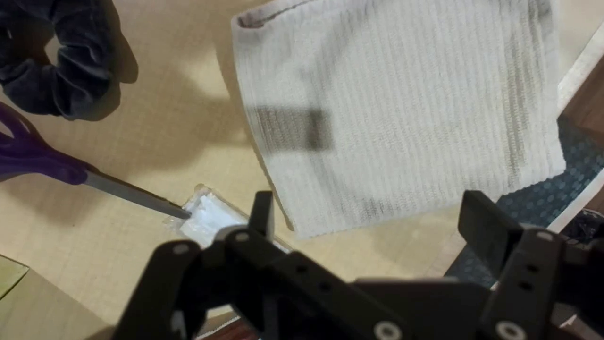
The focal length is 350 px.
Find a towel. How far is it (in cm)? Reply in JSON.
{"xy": [397, 89], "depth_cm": 25.7}
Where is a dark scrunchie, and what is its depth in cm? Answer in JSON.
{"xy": [57, 90], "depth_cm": 24.2}
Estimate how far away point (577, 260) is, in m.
0.106
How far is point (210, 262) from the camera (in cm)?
11.0
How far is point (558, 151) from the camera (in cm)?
26.5
